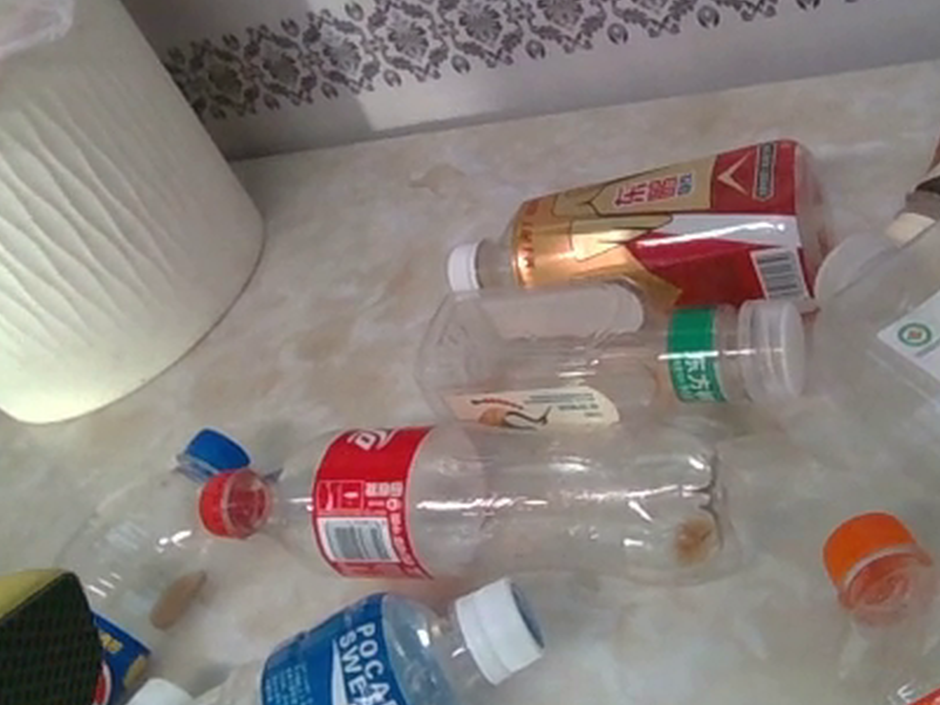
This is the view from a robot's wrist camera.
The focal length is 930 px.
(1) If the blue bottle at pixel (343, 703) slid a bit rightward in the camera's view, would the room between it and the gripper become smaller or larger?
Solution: smaller
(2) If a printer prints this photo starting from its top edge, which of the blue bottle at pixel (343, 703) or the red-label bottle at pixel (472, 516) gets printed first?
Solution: the red-label bottle
